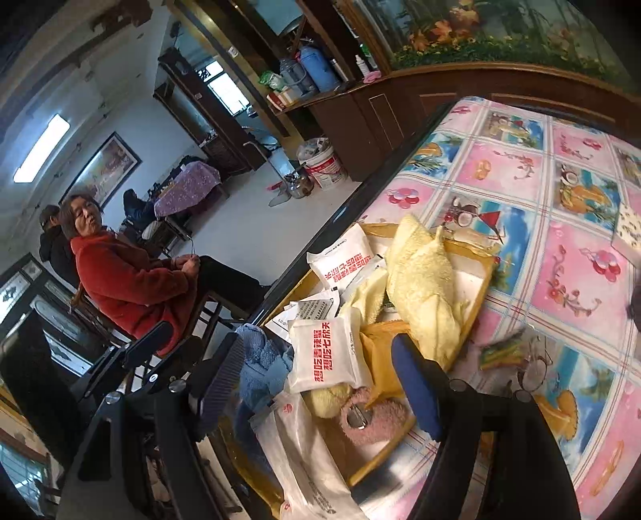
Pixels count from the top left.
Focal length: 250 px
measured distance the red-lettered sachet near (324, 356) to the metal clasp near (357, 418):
6.0 cm
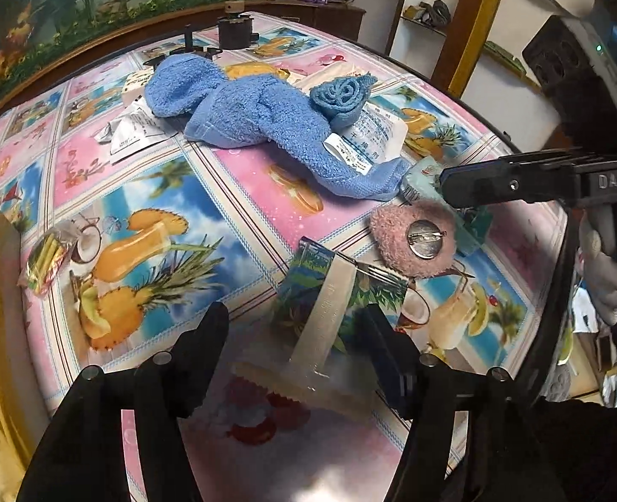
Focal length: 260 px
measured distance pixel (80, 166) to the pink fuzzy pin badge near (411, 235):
28.4 cm
